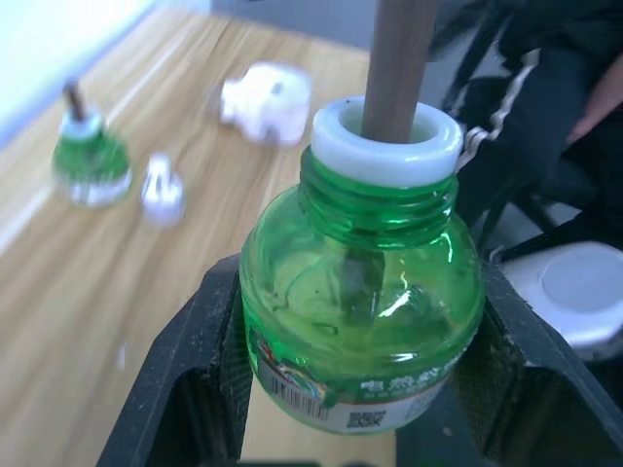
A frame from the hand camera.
(1) Estimate the distance between the camera and the mosquito repellent heater at (x=265, y=97). In m, please.
Solution: Depth: 0.318m.
(2) Which is closer to the camera if you compare the spot at pixel (x=453, y=280) and the spot at pixel (x=598, y=175)?
Solution: Going with the spot at pixel (x=453, y=280).
(3) Give the depth of the spot at pixel (x=357, y=250) relative to the camera. In m, please.
Solution: The camera is 0.060m from the spot at pixel (x=357, y=250).
(4) How much deeper does the spot at pixel (x=57, y=301) sit in the image than the spot at pixel (x=494, y=323)? In m, please.
Solution: 0.140m behind.
(5) The spot at pixel (x=132, y=232) is it farther from camera than the spot at pixel (x=207, y=315)? (yes/no)
Solution: Yes.
